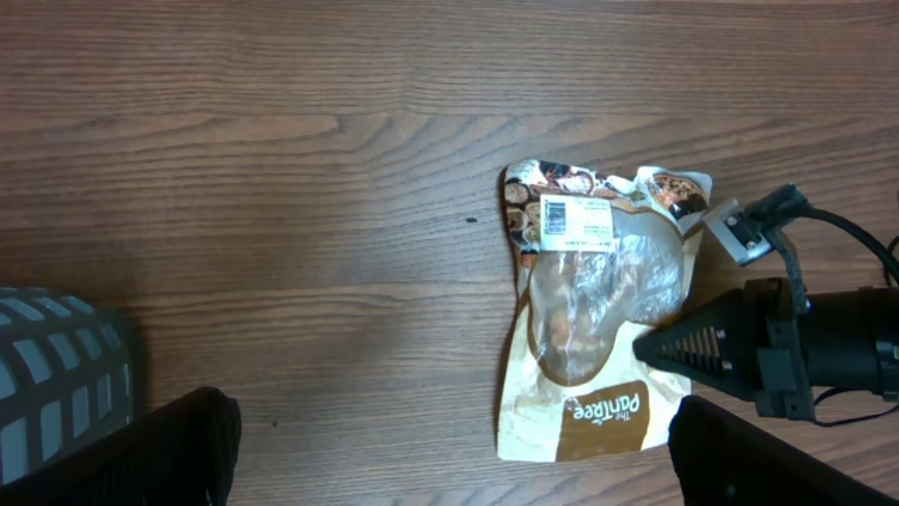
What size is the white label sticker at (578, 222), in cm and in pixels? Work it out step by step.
Real span ≈ 5.3 cm
Edge pixels: (541, 222), (611, 222)
Span in pixels = 611 - 541 = 70 px
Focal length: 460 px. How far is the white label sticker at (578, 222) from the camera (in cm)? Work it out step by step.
Distance from the camera = focal length · real span / span in pixels = 460 · 5.3 / 70 = 34.8 cm
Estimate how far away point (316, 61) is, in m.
0.324
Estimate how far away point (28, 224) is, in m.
0.298
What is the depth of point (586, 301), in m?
0.349
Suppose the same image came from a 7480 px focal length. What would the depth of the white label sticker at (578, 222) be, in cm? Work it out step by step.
Distance from the camera = focal length · real span / span in pixels = 7480 · 5.3 / 70 = 566.3 cm
